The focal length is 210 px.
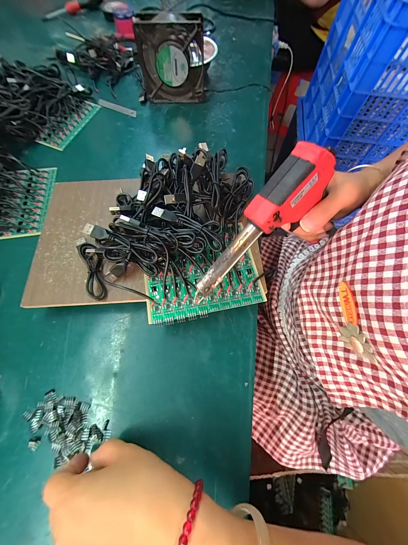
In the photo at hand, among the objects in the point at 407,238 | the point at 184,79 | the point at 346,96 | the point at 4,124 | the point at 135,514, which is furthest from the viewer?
the point at 346,96

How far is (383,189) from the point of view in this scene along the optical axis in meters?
0.20

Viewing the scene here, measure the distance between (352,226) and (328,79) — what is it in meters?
0.84

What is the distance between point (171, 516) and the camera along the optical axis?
146 millimetres

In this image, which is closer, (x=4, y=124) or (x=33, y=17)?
(x=4, y=124)

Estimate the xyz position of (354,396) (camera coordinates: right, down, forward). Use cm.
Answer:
(16.1, 13.2, 22.9)

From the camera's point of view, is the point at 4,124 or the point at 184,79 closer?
the point at 4,124

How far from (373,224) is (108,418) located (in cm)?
33.7

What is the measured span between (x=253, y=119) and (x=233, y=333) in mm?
438

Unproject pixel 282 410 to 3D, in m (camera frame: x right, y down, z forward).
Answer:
(0.119, 0.209, 0.324)

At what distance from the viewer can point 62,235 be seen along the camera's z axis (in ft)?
0.98

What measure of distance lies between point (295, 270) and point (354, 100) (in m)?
0.57

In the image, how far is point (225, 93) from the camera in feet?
1.53

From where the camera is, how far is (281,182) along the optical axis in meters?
0.19

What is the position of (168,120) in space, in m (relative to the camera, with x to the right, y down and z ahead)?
(-0.075, -0.321, 0.453)

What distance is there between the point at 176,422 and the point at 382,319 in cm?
22.7

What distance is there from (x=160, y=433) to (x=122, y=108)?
581 millimetres

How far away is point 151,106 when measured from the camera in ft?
1.50

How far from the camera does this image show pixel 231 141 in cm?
41.9

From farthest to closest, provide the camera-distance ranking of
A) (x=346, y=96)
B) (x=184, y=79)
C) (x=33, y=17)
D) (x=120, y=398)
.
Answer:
(x=33, y=17) > (x=346, y=96) > (x=184, y=79) > (x=120, y=398)

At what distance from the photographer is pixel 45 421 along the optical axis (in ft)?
0.78

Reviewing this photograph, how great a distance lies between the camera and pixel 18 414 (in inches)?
9.64
